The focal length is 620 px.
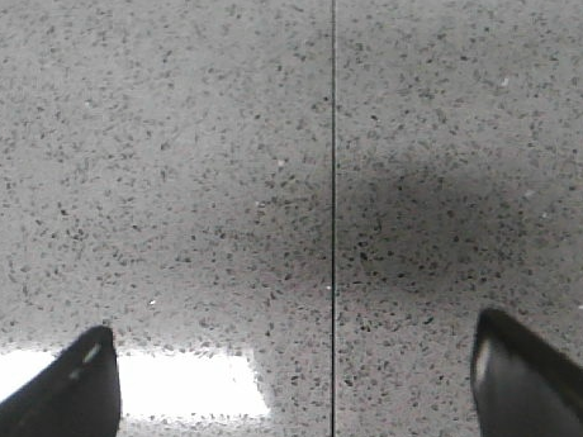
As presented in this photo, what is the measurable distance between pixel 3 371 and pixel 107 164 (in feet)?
0.326

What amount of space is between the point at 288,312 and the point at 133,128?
108 mm

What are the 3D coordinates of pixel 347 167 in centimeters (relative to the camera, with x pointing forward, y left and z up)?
(28.3, -2.6, 2.3)

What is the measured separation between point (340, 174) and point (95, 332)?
0.185 m

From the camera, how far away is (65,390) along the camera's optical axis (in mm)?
90

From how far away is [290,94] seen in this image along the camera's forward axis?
28.3 centimetres

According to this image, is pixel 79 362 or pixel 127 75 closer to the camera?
pixel 79 362

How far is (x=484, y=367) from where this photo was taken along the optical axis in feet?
0.362

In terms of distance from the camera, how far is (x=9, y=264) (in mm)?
276

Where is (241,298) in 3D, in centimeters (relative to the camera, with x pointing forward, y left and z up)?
(27.8, 2.2, -3.5)

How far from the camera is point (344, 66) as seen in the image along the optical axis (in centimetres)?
28.5

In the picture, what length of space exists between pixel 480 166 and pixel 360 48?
77 mm

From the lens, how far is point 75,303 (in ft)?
0.904

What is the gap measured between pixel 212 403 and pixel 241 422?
0.050 feet

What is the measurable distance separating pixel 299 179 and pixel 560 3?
14.7cm

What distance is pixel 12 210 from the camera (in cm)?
27.7

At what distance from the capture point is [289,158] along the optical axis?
282mm

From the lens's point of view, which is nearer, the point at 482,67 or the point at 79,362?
the point at 79,362

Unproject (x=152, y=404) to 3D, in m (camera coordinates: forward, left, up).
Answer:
(0.275, 0.060, -0.080)

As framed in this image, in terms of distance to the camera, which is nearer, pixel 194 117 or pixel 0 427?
pixel 0 427

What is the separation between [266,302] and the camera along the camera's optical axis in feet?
0.913
